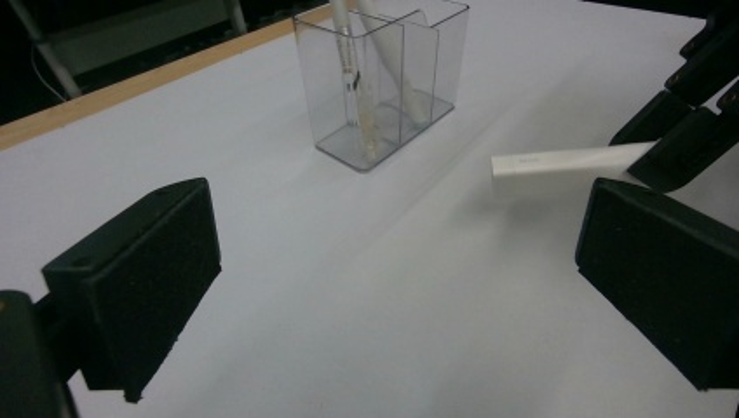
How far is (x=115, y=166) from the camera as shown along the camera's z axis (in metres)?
0.308

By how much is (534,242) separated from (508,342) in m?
0.070

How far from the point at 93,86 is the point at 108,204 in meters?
1.557

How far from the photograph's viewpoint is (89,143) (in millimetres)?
334

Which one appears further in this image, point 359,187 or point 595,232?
point 359,187

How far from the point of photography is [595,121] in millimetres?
322

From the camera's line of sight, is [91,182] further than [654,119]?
Yes

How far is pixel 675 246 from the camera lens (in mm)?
62

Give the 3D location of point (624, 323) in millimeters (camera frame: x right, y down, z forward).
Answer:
(131, 58, 193)

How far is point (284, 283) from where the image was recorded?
22.1 centimetres

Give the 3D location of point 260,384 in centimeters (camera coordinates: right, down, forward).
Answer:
(-5.2, 8.4, 18.0)

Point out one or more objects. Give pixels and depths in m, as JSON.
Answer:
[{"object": "tube", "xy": [565, 162], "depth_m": 0.211}]

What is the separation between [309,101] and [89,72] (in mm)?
1611

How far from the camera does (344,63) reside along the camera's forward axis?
231 millimetres

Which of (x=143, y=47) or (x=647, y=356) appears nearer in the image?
(x=647, y=356)

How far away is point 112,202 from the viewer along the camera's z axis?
277 mm

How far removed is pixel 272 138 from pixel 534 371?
0.259 metres

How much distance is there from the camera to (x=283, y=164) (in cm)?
30.0
